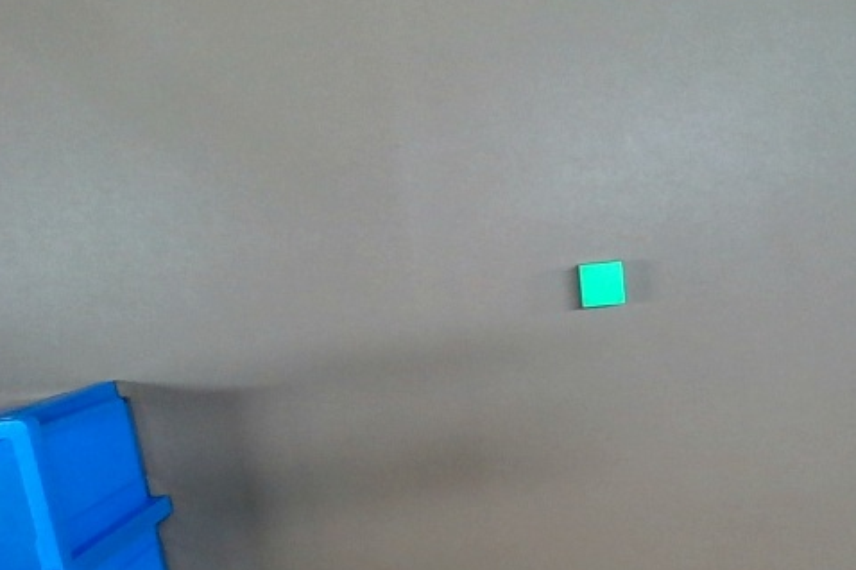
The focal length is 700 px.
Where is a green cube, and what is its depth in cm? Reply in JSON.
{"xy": [602, 278], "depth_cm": 57.7}
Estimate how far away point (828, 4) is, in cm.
55.8
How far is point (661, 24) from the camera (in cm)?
56.6
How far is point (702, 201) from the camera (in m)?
0.595
